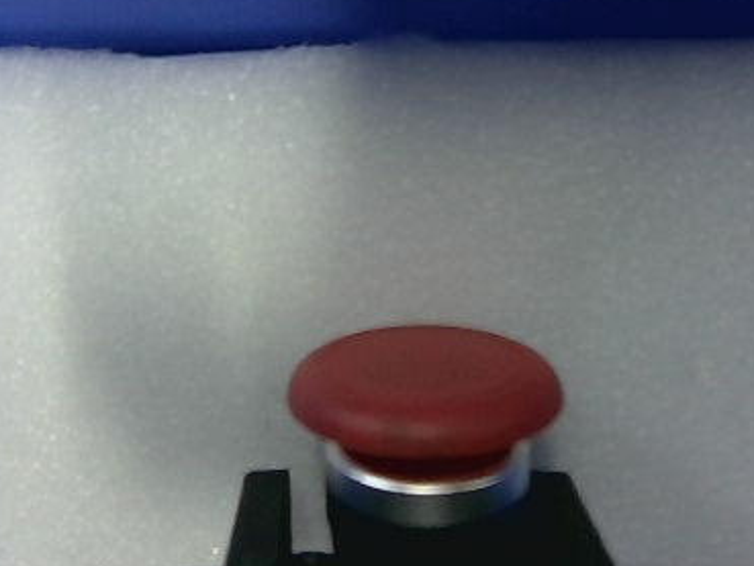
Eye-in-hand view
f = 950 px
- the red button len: 4.0cm
